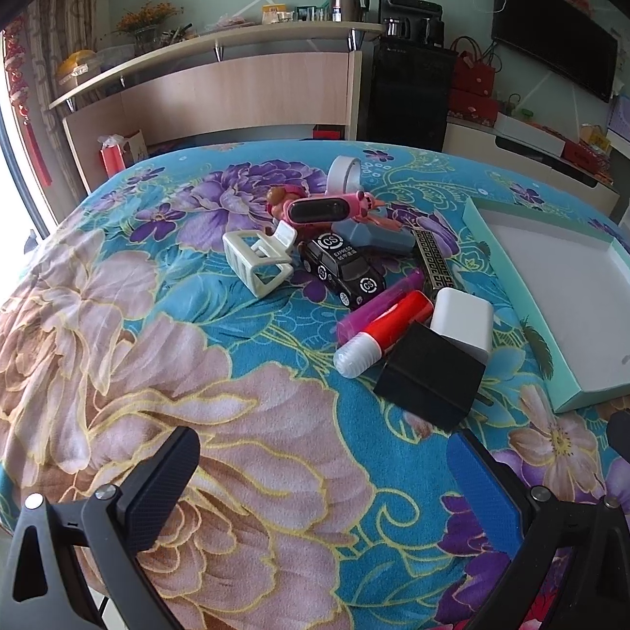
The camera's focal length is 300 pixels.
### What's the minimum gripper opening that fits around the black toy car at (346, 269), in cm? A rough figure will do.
I'd estimate 3 centimeters.

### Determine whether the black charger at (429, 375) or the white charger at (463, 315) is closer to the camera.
The black charger.

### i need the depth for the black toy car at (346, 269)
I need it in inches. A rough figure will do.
Close to 8 inches.

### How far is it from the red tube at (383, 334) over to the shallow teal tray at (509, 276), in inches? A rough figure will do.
I get 5 inches.

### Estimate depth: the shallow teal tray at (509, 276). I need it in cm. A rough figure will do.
Close to 20 centimeters.

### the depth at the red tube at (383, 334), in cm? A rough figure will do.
About 17 centimeters from the camera.

